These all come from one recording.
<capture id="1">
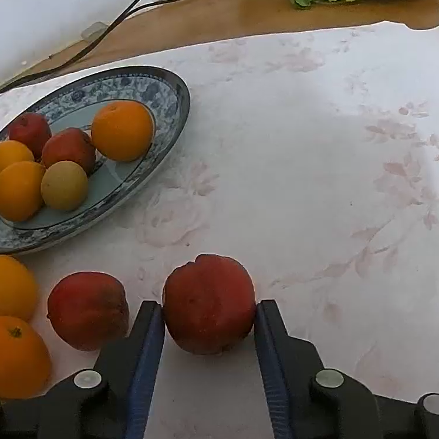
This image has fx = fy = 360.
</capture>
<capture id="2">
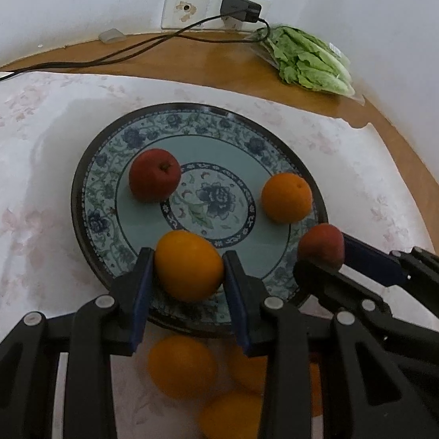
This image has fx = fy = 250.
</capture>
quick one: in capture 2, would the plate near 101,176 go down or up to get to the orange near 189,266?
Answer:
Down.
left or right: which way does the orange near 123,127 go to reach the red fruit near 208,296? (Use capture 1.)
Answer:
Right.
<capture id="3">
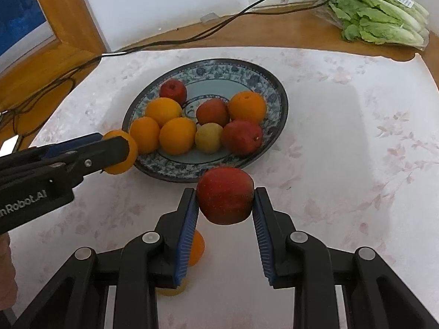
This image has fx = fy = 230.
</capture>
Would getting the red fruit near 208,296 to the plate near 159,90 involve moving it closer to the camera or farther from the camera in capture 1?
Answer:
Farther.
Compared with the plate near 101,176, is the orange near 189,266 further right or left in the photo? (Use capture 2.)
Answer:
Right.
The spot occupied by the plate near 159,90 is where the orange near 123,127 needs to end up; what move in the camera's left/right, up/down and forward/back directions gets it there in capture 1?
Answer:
1.1 cm right, then 4.0 cm up, then 5.4 cm forward.
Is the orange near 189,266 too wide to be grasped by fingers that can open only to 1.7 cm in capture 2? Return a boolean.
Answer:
True
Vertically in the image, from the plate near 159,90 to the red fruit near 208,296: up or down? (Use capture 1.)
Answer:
Down.
